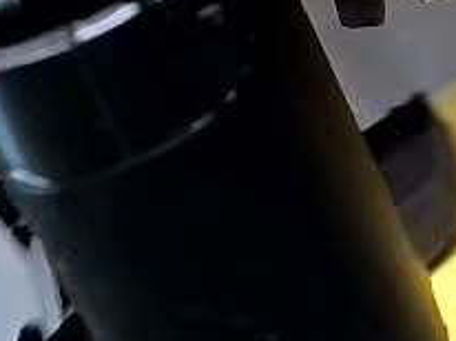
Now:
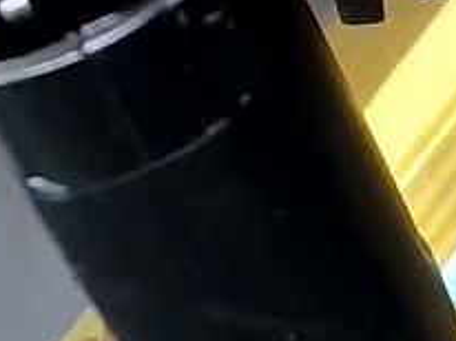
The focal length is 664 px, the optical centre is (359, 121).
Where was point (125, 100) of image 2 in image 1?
on the gripper
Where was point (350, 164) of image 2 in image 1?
on the gripper
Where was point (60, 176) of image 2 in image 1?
on the gripper
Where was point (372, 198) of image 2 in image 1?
on the gripper
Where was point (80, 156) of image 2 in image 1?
on the gripper
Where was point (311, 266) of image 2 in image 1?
on the gripper
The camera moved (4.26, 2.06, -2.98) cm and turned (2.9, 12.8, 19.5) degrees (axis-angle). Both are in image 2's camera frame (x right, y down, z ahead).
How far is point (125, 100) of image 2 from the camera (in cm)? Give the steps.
Match in image 1: it moves with the camera, so can't triangulate
Estimated depth ~ 5.3 cm
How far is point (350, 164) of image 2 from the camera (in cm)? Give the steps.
Match in image 1: it moves with the camera, so can't triangulate
Estimated depth ~ 6.3 cm
